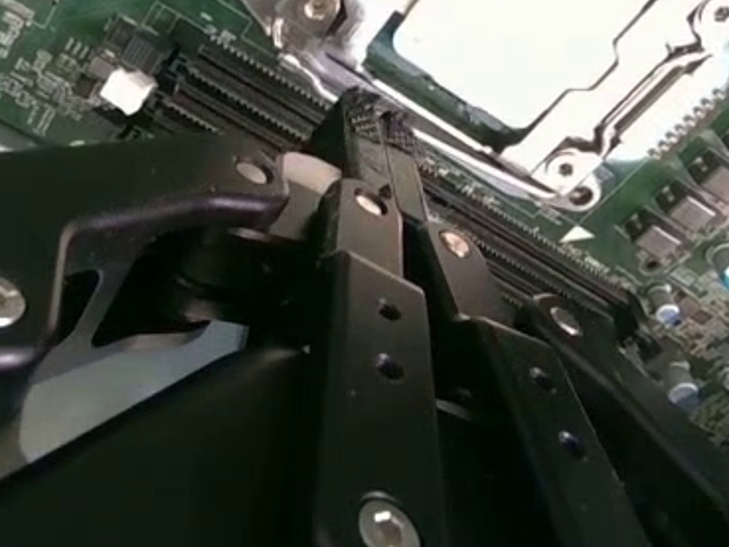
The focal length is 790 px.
Would you say the spot at (x=342, y=162) or the spot at (x=441, y=115) is farther from the camera? Answer: The spot at (x=441, y=115) lies farther out.
depth of the spot at (x=188, y=64)
Round it. Answer: 16 centimeters.
Camera-to-spot at (x=686, y=182) range? Round it. Answer: Depth: 19 centimeters.
